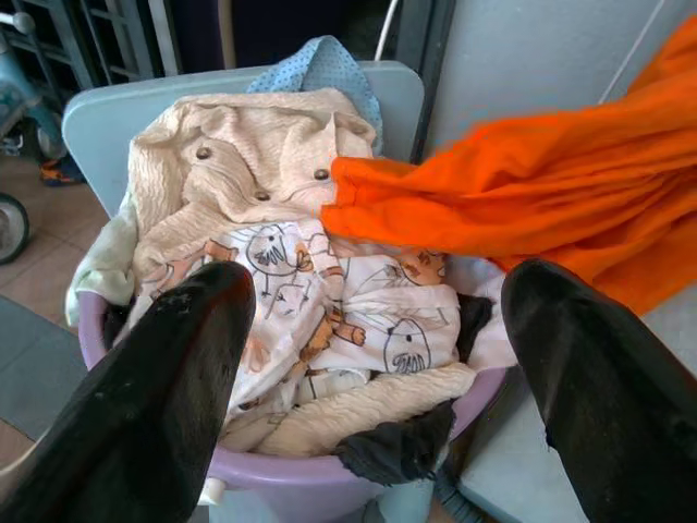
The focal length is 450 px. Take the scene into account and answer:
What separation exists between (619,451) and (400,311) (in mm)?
247

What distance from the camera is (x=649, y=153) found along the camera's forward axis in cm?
23.3

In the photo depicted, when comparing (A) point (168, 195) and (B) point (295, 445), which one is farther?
(A) point (168, 195)

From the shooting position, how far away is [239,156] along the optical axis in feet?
1.342

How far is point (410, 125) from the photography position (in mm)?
525

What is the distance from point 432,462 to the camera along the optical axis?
0.242 meters

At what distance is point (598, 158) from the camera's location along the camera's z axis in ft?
0.808

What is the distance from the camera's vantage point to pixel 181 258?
13.66 inches

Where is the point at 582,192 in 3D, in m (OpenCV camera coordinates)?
(0.132, -0.039, 0.258)

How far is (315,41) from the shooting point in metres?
0.428

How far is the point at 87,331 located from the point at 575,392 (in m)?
0.299

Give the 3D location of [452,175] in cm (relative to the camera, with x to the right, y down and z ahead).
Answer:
(6.3, -5.4, 28.8)

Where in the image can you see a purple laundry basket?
(327, 478)

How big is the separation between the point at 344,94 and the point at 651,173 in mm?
312

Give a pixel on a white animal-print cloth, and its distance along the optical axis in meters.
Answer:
[350, 315], 0.314 meters

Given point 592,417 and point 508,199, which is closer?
point 592,417

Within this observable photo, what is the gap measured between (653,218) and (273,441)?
266 mm

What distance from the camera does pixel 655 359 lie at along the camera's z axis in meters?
0.063
